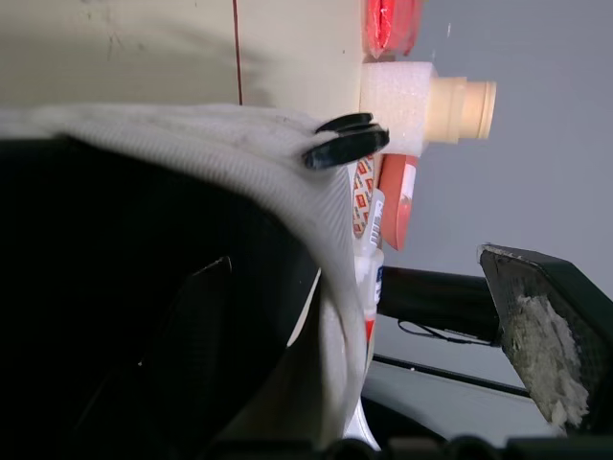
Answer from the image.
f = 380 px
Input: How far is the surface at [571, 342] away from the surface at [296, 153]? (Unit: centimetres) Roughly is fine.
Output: Around 6 cm
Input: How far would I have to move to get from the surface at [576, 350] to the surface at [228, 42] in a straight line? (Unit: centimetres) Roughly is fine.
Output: Around 14 cm
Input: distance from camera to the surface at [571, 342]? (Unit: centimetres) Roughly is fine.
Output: Around 6 cm
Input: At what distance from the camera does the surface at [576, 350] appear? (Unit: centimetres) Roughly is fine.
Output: Around 6 cm
